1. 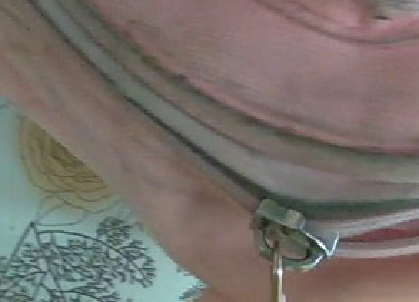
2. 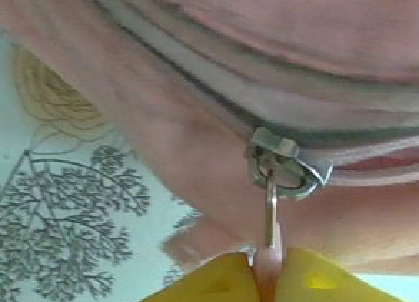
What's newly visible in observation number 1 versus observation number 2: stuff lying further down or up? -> up
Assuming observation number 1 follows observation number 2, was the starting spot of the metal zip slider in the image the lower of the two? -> no
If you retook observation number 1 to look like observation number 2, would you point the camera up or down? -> down
